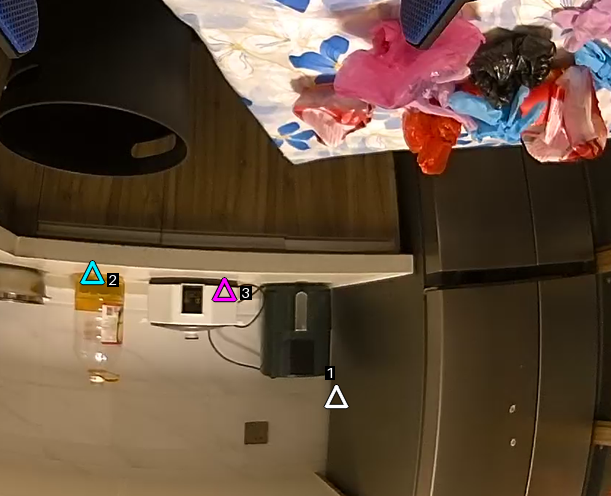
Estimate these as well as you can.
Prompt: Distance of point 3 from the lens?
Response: About 1.247 m

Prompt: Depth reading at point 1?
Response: About 1.544 m

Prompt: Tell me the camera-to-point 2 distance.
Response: About 1.124 m

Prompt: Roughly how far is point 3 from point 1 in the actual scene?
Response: About 0.620 m

